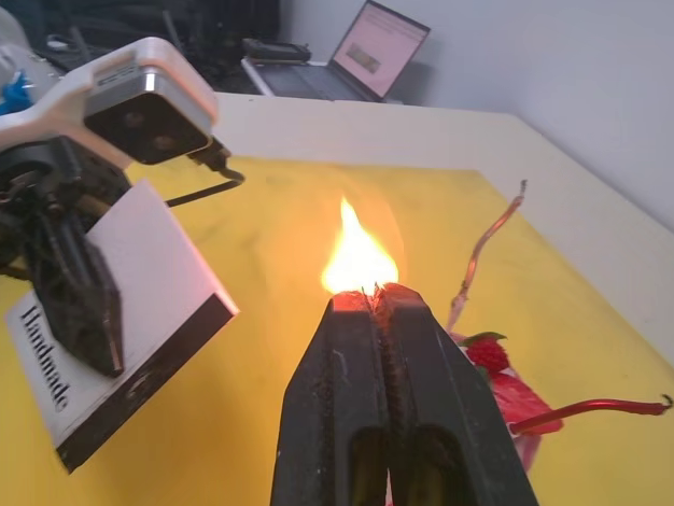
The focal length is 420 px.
need distance the burning match at pixel column 367, row 290 to the spot at column 124, row 404
0.10 metres
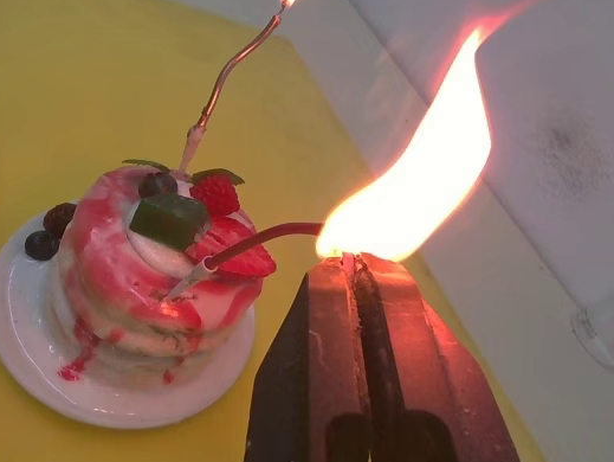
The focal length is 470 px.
need distance the spot at column 356, row 284 to the spot at column 38, row 6
0.37 metres
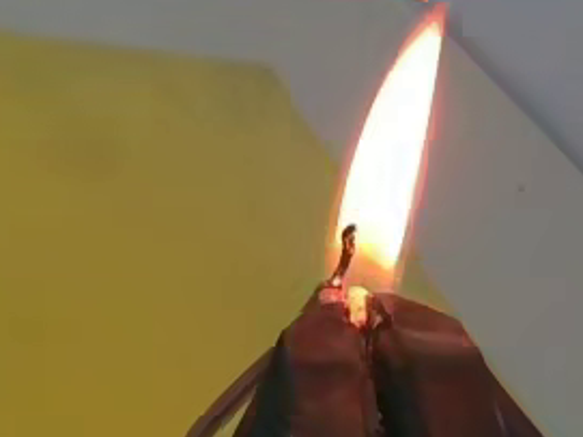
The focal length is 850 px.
need distance the spot at column 571, row 423 to the spot at column 448, row 259
0.10 metres
